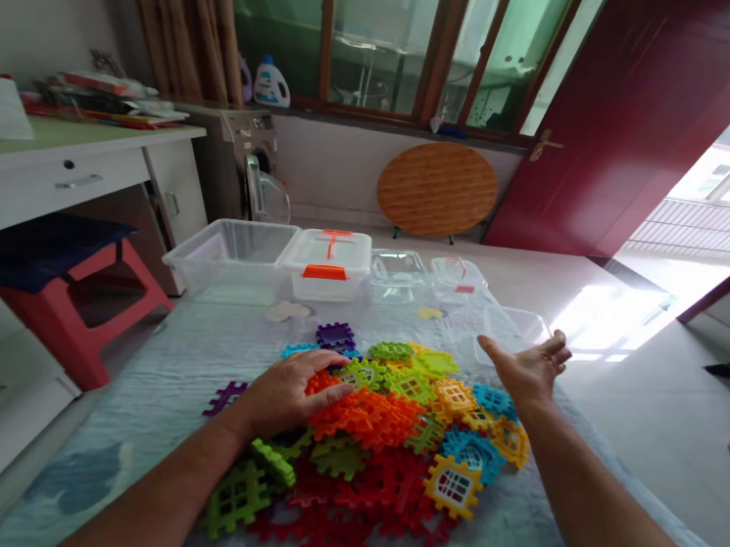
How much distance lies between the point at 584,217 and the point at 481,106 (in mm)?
1319

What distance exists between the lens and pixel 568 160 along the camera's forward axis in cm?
173.3

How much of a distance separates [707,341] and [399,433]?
229.4cm

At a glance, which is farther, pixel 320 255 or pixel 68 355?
pixel 68 355

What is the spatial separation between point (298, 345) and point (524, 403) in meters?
0.32

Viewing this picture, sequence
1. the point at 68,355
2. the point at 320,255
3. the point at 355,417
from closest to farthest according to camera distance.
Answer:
the point at 355,417
the point at 320,255
the point at 68,355

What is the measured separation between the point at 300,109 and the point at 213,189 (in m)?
0.93

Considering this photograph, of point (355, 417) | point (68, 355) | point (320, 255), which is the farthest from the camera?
point (68, 355)

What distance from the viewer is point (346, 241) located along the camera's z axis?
63.0 centimetres

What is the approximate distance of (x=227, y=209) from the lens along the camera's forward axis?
142.7 centimetres

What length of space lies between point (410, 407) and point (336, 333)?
0.20m

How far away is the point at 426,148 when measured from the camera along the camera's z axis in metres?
1.77

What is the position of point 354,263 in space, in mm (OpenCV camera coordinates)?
(-17, -24, 546)

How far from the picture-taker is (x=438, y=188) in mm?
1891

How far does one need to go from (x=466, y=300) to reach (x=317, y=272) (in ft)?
1.09

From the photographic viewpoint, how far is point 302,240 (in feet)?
2.04

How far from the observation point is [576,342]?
3147mm

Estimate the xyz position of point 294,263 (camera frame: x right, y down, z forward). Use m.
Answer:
(-0.113, -0.022, 0.520)

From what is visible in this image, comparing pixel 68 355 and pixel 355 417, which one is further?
pixel 68 355

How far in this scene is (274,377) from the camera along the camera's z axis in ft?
1.14

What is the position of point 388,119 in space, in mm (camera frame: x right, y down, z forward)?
(148, -1307, 1863)

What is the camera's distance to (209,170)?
4.360 ft
